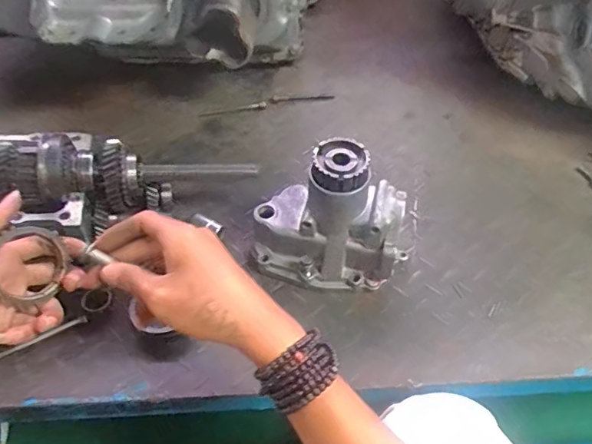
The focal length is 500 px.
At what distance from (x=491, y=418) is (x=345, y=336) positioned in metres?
0.171

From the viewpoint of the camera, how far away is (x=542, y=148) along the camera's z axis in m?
0.766

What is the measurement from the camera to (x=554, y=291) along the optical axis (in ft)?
1.894

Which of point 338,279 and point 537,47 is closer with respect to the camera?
point 338,279

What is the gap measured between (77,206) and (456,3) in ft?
2.374

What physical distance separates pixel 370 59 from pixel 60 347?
697 millimetres

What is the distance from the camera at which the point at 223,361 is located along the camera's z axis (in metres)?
0.533

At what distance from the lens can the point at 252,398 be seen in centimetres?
51.6

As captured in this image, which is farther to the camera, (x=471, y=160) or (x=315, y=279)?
(x=471, y=160)

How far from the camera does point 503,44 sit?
0.850 meters

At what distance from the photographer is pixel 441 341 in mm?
545

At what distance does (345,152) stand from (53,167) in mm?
311

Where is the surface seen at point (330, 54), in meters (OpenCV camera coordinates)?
(0.065, -0.312, 0.934)

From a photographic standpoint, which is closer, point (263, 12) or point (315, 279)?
point (315, 279)

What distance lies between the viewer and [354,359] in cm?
53.3

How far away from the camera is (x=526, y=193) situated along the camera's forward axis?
2.266ft

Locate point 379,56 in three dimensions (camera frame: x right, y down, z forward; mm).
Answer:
(158, -312, 934)

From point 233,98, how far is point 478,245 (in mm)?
465

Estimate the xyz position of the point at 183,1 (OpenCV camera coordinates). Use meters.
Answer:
(-0.172, -0.342, 0.789)

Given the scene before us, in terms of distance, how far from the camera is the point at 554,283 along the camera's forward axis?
23.01 inches

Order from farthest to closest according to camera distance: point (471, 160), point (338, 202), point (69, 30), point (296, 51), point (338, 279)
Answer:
1. point (296, 51)
2. point (471, 160)
3. point (69, 30)
4. point (338, 279)
5. point (338, 202)

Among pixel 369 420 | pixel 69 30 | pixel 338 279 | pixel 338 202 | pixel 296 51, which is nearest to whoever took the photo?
pixel 369 420

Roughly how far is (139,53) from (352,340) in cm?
64.2
